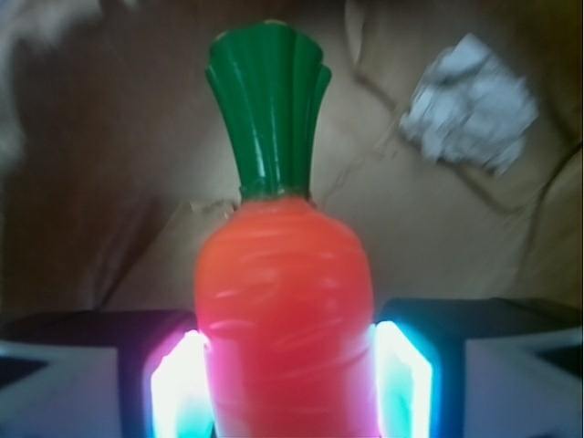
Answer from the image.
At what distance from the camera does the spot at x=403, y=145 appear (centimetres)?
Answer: That's 16.8 cm.
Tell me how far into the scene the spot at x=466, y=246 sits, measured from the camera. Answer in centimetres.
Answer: Estimated at 16.4 cm.
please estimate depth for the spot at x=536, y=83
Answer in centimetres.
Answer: About 15.1 cm.
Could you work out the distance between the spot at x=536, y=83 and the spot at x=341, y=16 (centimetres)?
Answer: Just about 11.6 cm.
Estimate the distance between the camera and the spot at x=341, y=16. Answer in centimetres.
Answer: It's about 16.9 cm away.
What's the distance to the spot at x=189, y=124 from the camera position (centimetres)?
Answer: Around 17.0 cm.
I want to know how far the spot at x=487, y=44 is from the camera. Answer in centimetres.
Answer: Depth: 15.3 cm.
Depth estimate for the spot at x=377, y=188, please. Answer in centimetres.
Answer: Its depth is about 17.0 cm.
